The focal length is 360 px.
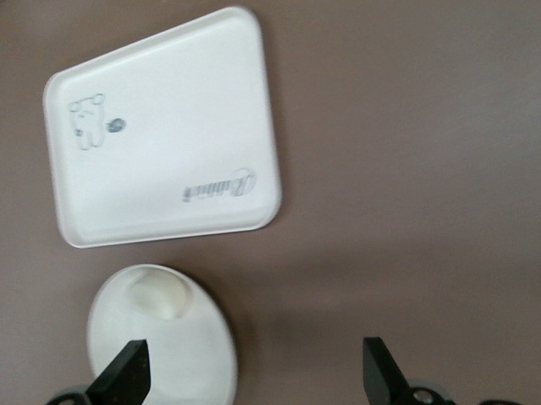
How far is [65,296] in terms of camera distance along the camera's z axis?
48.2 cm

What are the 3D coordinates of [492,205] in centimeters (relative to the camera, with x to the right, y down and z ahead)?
(17.7, 0.2, 28.3)

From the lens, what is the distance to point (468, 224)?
29.0 centimetres

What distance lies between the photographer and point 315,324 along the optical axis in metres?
0.344

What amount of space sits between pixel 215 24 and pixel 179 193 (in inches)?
7.01

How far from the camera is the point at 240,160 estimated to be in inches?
14.38

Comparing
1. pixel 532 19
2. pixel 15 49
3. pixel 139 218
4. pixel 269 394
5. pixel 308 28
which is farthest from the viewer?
pixel 15 49

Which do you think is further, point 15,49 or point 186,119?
point 15,49

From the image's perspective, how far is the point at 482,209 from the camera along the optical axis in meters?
0.285

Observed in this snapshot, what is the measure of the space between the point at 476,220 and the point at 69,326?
0.499 metres

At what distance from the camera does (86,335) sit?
46.8 centimetres

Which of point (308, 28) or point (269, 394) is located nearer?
point (308, 28)

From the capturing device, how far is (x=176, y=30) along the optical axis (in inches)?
15.55

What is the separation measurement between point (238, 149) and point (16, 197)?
36.2cm

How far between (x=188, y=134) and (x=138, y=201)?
101mm

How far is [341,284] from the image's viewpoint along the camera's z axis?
33.4 cm

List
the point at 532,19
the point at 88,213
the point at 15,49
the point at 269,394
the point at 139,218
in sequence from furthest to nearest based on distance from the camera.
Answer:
the point at 15,49 > the point at 88,213 > the point at 139,218 > the point at 269,394 > the point at 532,19

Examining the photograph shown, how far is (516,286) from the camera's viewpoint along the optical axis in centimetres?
27.7

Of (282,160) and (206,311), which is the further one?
(206,311)

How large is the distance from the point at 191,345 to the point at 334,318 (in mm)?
164

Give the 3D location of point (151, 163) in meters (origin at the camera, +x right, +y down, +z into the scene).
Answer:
(-0.134, -0.044, 0.411)

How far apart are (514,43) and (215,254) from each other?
32.4 centimetres

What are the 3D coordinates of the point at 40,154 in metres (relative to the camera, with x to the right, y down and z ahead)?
(-0.309, -0.064, 0.493)
